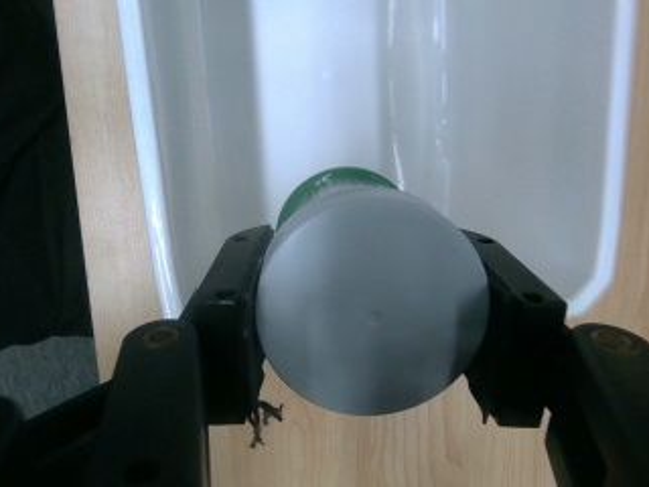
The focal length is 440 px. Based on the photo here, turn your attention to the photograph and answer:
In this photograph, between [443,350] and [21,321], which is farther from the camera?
[21,321]

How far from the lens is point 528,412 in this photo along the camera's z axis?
80 mm

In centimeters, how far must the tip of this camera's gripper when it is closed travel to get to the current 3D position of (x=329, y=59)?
19.5

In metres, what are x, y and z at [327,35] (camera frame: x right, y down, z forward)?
(0.002, -0.125, 0.264)

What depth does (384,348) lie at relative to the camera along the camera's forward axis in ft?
0.263

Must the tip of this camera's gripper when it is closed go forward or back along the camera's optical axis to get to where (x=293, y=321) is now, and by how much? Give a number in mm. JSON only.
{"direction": "back", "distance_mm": 33}

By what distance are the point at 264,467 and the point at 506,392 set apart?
0.281 meters

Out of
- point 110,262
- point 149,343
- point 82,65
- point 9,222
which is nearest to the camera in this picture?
point 149,343

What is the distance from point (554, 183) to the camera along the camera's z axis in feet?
1.028

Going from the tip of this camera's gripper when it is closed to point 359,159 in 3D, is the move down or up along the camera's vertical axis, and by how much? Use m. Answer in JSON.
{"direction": "up", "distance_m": 0.060}

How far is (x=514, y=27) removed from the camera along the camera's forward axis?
0.935ft

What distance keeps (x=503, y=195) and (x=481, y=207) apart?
18mm

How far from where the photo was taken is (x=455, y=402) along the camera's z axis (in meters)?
0.334

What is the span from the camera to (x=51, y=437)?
0.062 m

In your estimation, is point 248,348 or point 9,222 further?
point 9,222

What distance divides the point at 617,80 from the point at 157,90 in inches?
12.02

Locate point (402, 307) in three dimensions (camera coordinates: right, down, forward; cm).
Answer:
(1.4, 1.1, 7.9)

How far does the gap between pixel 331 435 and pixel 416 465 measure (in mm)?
76

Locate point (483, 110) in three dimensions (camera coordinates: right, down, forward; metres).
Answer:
(0.105, -0.088, 0.292)

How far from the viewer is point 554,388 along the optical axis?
76 millimetres

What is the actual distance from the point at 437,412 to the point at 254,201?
208 mm

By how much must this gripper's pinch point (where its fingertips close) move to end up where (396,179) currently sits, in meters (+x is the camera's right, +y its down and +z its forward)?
(0.041, -0.048, 0.178)

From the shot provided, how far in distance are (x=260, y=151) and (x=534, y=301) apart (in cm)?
21.8

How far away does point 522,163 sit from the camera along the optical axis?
1.003 ft

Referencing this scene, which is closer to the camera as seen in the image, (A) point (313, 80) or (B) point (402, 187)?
(A) point (313, 80)

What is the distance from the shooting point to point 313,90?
269 mm

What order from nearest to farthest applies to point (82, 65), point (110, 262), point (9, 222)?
point (82, 65) → point (110, 262) → point (9, 222)
